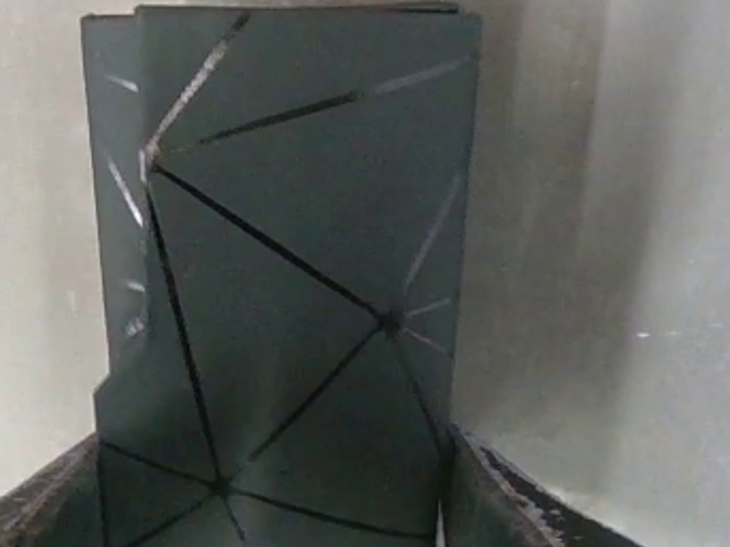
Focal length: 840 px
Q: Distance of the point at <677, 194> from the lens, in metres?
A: It's roughly 0.131 m from the lens.
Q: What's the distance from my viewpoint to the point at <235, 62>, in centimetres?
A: Approximately 11.6 cm.
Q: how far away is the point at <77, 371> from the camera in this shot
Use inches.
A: Somewhere near 7.0 in.
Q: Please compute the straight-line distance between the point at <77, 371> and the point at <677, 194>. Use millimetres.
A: It comes to 125 mm.
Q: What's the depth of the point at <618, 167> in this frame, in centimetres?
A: About 13.3 cm from the camera.
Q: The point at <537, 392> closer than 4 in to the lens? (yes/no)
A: no
